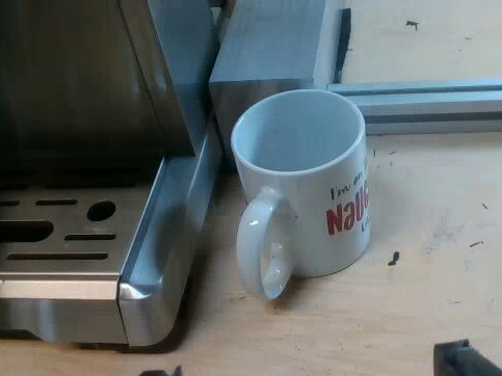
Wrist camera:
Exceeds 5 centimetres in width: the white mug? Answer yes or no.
Yes
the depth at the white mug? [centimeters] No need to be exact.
Approximately 43 centimetres
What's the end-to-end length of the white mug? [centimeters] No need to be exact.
Approximately 12 centimetres
